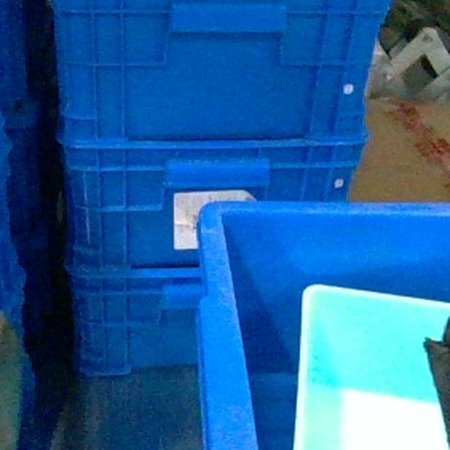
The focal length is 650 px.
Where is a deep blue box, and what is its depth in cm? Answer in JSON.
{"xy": [165, 59], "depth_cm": 60.1}
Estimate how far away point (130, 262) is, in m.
0.716
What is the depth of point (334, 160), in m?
0.675
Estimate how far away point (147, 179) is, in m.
0.659
